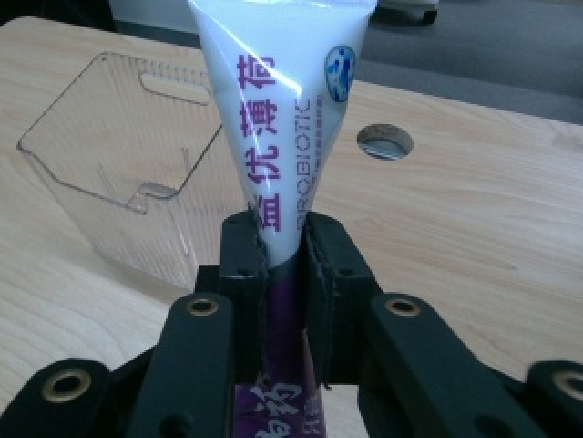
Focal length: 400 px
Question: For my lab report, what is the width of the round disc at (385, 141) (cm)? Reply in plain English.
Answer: The true width of the round disc at (385, 141) is 4.9 cm.

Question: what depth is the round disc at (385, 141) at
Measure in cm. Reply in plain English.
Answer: The round disc at (385, 141) appears at a camera distance of 36.5 cm.

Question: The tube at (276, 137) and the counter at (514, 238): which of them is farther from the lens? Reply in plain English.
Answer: Between the tube at (276, 137) and the counter at (514, 238), the more distant from the lens is the counter.

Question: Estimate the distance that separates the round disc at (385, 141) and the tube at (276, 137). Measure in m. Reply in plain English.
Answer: The straight-line distance between the round disc at (385, 141) and the tube at (276, 137) is 0.318 m.

